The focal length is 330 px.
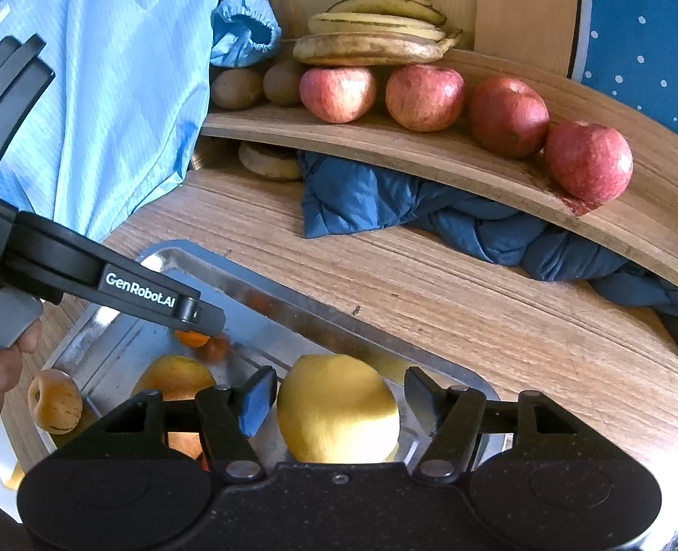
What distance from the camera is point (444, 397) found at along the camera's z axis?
0.095 m

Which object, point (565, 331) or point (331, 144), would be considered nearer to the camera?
point (565, 331)

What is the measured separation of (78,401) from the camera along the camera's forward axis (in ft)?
0.534

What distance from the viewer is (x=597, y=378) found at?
0.167 m

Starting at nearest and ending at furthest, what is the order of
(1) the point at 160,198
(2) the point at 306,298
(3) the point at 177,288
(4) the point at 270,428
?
(3) the point at 177,288, (4) the point at 270,428, (2) the point at 306,298, (1) the point at 160,198

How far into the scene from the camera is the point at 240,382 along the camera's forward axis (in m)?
0.191

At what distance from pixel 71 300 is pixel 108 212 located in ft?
0.330

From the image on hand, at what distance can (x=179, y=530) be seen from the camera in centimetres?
3.5

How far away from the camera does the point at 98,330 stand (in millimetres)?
218

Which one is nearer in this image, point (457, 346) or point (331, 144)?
point (457, 346)

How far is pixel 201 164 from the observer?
0.379 meters

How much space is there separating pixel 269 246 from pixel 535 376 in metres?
0.225

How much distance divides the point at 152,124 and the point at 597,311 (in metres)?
0.449

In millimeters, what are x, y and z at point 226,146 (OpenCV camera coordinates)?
(-145, -169, 389)

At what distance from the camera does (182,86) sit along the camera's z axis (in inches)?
10.58

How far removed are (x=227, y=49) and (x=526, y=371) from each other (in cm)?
40.6

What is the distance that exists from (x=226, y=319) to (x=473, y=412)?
18.4cm

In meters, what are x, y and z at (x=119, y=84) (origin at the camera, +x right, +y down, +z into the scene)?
(-0.233, -0.208, 0.250)

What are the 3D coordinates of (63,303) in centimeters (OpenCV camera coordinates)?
(-27.6, 2.3, 24.5)

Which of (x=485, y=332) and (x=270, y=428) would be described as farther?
(x=485, y=332)

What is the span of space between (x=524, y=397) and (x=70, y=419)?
0.252 meters

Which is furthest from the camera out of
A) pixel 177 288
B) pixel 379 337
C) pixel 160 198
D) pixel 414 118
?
pixel 160 198

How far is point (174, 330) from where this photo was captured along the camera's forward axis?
0.715 feet
